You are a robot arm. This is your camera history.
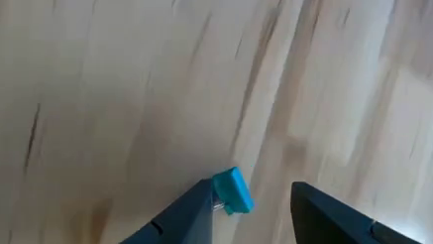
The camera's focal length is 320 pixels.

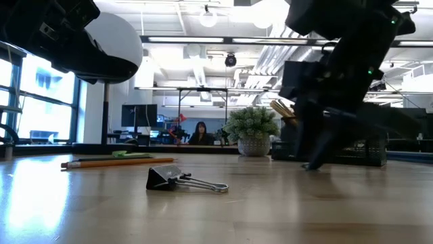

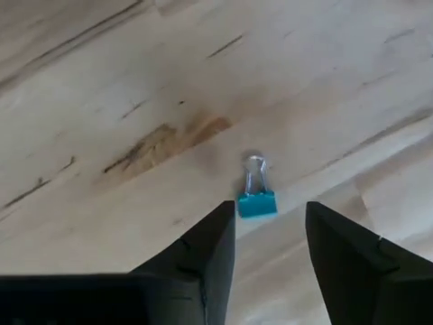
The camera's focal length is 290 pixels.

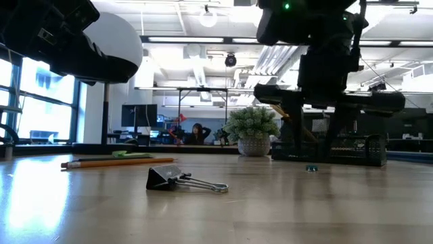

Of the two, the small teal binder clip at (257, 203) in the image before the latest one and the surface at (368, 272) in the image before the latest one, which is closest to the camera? The surface at (368, 272) in the image before the latest one
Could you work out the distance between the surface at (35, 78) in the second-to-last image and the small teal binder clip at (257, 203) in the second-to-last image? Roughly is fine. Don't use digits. Nine centimetres
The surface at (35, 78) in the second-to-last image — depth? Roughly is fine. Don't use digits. Ten centimetres
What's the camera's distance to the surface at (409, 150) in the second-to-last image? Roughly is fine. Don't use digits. Twelve centimetres
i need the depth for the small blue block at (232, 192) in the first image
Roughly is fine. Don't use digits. Eleven centimetres
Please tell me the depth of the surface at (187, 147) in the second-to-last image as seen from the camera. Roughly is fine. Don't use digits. Eleven centimetres
